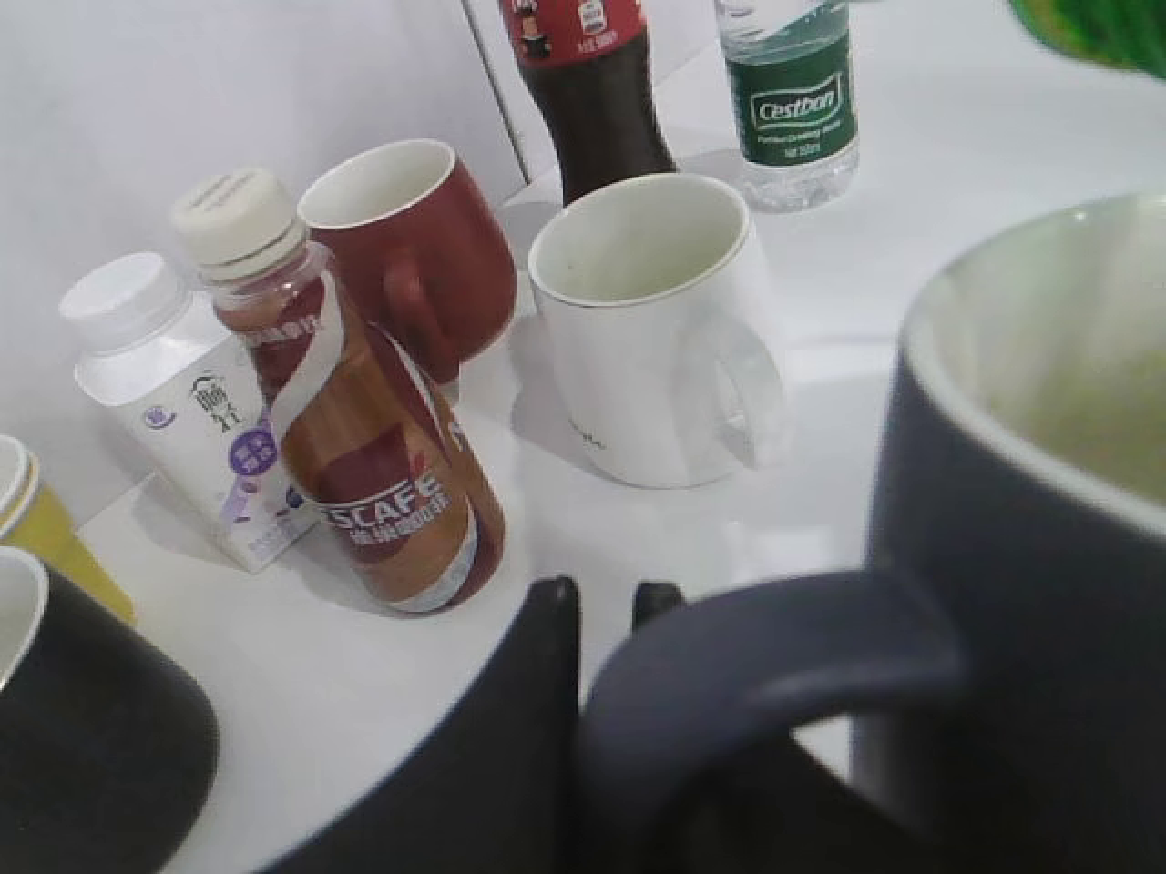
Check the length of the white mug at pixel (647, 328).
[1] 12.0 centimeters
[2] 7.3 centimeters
[1] 12.0 centimeters
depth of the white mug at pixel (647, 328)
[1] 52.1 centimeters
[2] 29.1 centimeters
[2] 29.1 centimeters
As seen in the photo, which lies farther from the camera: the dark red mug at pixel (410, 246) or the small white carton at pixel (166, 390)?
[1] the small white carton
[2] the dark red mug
[2] the dark red mug
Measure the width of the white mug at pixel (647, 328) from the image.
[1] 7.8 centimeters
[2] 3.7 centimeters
[1] 7.8 centimeters
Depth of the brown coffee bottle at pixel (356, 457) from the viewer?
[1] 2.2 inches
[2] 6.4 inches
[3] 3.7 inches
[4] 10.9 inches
[4] 10.9 inches
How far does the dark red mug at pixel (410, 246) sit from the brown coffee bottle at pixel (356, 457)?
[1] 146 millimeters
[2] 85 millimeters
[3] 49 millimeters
[1] 146 millimeters
